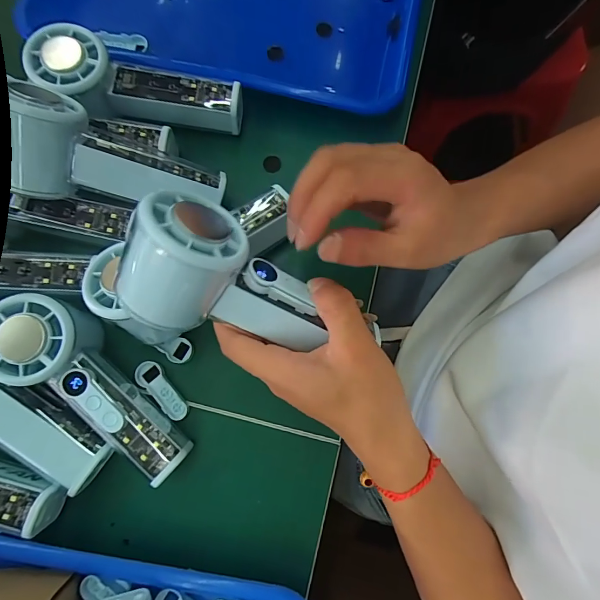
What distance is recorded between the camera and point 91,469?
0.252 m

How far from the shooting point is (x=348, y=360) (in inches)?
7.80

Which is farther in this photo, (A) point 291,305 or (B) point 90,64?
(B) point 90,64

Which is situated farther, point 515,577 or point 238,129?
point 238,129

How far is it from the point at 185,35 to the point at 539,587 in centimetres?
52.7

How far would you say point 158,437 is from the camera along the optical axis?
0.250m

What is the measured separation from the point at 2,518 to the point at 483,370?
0.322m

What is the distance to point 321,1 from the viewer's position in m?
0.376

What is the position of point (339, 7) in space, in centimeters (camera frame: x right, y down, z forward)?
(3.9, -28.9, 37.3)

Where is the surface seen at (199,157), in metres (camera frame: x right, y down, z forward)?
(-0.088, -0.124, 0.330)

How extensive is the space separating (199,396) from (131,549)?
114 mm

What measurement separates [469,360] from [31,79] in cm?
36.7

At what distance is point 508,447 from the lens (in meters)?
0.216

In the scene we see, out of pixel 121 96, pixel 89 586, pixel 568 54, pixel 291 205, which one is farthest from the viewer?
pixel 568 54

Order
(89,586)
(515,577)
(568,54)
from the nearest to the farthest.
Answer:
(515,577)
(89,586)
(568,54)

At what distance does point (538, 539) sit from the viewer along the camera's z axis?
8.77 inches

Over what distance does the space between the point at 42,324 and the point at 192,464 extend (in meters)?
0.142

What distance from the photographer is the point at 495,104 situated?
2.413 ft

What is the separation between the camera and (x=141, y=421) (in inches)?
9.89

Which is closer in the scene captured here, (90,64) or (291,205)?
(291,205)

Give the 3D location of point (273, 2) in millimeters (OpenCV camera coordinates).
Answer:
(-27, -302, 383)

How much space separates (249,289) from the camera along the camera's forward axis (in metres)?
0.206

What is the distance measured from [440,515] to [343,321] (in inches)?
5.65
